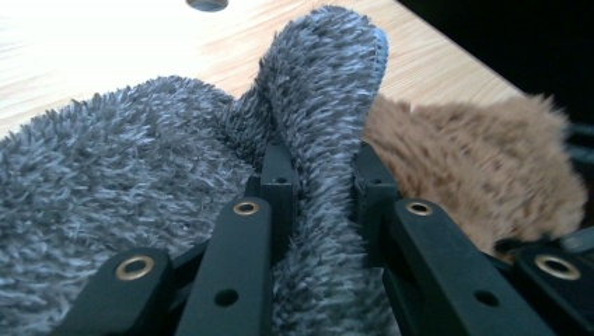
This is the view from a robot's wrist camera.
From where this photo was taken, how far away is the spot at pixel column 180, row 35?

roughly 32.0 centimetres

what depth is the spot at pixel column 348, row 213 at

roughly 9.0 centimetres

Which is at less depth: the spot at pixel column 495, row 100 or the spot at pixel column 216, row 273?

the spot at pixel column 216, row 273

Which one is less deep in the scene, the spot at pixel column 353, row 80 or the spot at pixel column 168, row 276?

the spot at pixel column 168, row 276

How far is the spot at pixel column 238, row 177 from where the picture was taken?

roughly 15.4 centimetres

